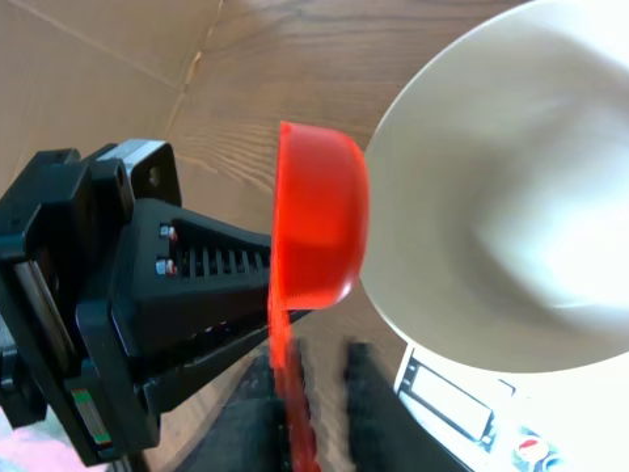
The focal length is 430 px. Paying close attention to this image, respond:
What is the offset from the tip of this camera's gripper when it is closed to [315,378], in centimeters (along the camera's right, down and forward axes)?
(0.4, 8.7, 27.0)

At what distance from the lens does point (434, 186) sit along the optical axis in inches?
10.30

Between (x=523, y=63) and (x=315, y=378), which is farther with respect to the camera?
(x=315, y=378)

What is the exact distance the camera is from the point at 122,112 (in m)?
0.785

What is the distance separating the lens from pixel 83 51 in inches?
28.52

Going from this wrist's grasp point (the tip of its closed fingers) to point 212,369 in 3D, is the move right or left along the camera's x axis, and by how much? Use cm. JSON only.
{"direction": "left", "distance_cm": 2.9}

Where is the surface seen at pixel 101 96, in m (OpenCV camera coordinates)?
(-0.390, -0.255, 0.757)

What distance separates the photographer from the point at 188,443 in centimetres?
47.5

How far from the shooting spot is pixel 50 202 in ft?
0.375

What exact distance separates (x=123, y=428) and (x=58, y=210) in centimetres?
7.0

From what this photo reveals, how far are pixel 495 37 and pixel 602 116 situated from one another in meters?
0.065

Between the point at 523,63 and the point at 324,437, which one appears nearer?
the point at 523,63

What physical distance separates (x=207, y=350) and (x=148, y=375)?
1.9cm

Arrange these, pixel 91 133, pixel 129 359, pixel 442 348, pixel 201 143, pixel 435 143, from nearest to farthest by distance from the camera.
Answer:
pixel 129 359 → pixel 442 348 → pixel 435 143 → pixel 201 143 → pixel 91 133

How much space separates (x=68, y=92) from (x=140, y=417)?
0.772 meters

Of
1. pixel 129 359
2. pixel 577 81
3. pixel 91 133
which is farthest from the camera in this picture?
pixel 91 133

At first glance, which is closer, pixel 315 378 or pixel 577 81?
pixel 577 81

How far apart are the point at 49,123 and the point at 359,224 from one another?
2.604 ft

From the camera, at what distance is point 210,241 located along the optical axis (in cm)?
15.3

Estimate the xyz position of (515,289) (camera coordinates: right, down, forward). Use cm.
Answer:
(10.4, 2.8, 22.4)

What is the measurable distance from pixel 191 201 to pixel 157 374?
560 mm

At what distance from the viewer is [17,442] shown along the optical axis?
2.765ft

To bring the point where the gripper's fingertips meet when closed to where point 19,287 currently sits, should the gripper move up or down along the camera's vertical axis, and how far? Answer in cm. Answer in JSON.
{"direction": "up", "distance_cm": 2.2}

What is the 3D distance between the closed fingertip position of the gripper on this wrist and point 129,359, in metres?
0.055

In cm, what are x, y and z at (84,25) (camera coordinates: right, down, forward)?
(-39.9, -36.5, 71.5)

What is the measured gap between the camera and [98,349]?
0.112 meters

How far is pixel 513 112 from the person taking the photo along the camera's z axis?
0.782 ft
